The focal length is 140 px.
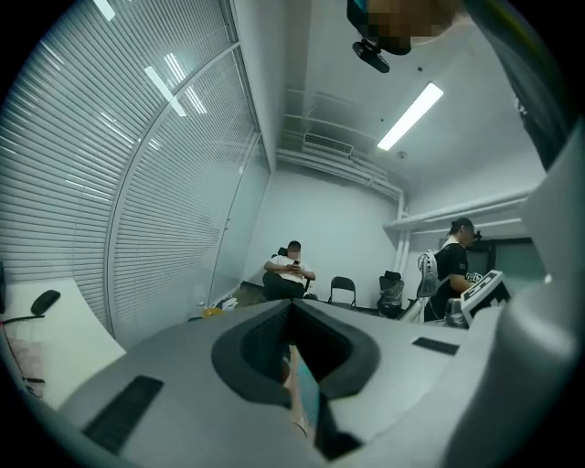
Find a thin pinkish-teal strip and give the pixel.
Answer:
[304,388]

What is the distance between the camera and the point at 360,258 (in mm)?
2568

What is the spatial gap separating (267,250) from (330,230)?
1250mm

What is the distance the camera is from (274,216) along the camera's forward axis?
2.539 metres

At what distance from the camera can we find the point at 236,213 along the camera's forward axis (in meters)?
1.551

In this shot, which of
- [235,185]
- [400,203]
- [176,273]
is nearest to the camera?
[176,273]

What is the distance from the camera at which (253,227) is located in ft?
7.928

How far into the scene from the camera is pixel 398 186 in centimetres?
248.4

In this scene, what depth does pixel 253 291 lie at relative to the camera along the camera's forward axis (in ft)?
7.939

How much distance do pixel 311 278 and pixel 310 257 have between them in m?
0.799

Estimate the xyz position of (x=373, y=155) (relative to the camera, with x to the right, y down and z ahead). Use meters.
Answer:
(1.561, -1.480, 2.229)

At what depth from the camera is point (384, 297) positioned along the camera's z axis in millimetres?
1930

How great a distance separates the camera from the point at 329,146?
208.2 centimetres

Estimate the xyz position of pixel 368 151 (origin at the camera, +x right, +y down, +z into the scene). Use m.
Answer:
(1.509, -1.607, 2.283)

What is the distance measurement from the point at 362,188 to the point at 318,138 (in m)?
1.456

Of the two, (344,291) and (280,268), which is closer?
(280,268)

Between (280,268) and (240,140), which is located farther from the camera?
(280,268)

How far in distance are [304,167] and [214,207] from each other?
2211mm
